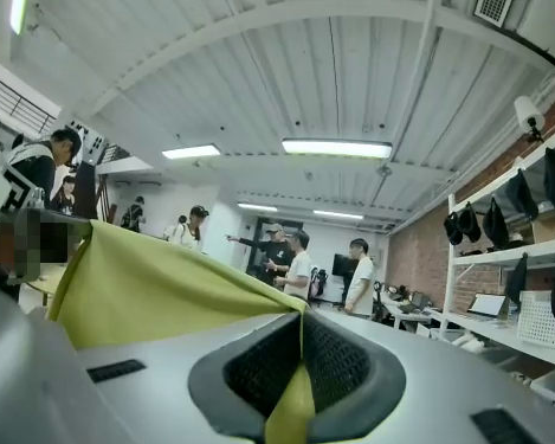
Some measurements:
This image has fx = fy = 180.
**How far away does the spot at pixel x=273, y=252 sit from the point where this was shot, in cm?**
228.2 centimeters.

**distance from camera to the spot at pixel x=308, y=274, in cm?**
170.3 centimeters.

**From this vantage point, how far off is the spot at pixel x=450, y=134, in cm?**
134.6 centimeters.

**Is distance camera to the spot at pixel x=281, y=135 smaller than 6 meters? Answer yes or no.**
Yes.

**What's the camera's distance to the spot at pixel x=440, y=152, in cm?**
165.1 centimeters.

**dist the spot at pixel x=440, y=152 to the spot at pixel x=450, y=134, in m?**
0.354 meters.

